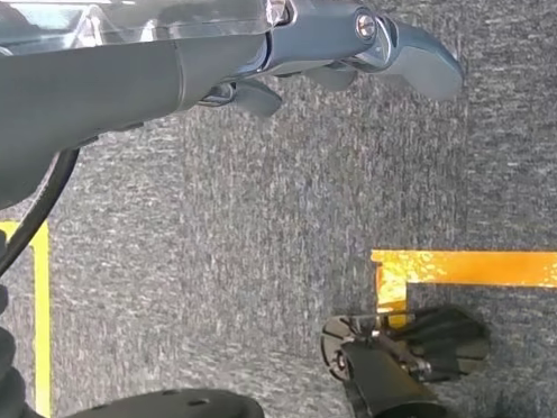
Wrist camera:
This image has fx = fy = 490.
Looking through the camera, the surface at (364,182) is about 0.639 m away.
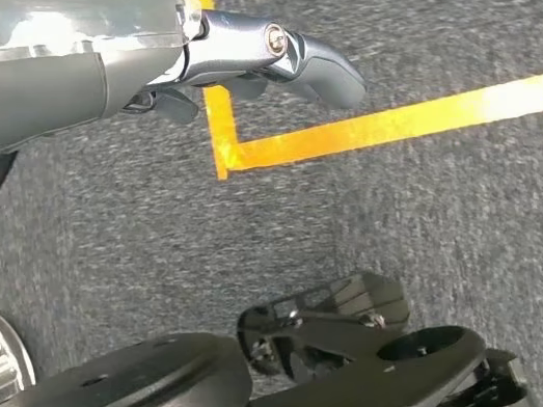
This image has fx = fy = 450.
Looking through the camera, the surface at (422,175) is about 0.574 m away.
